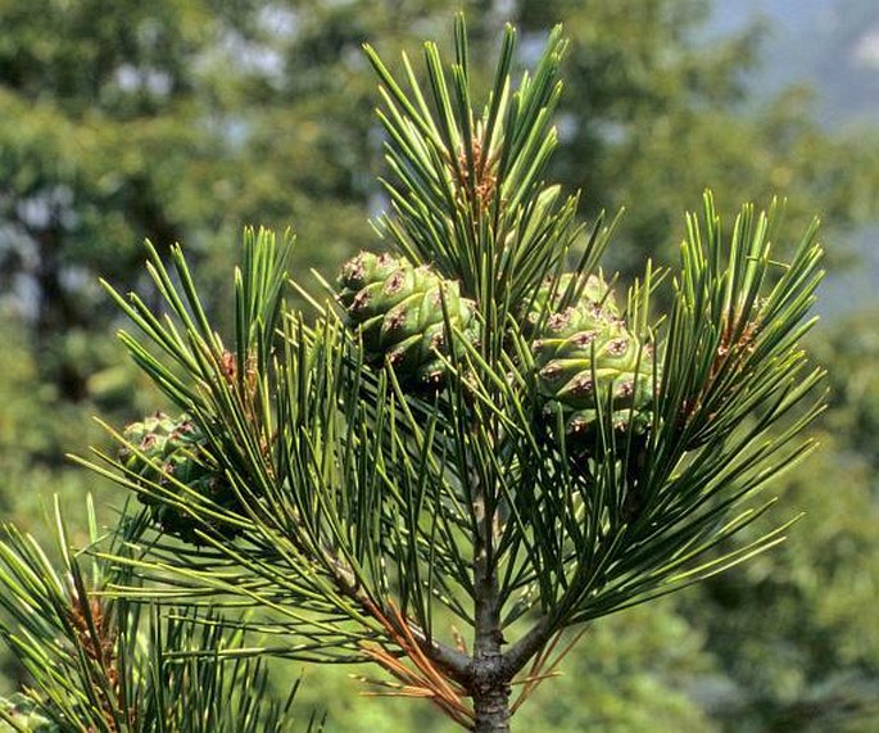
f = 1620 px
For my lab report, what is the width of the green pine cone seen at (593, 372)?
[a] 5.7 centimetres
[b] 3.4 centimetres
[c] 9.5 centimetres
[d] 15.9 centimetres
a
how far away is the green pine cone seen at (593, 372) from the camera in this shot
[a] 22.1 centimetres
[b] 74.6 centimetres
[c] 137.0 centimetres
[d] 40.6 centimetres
b
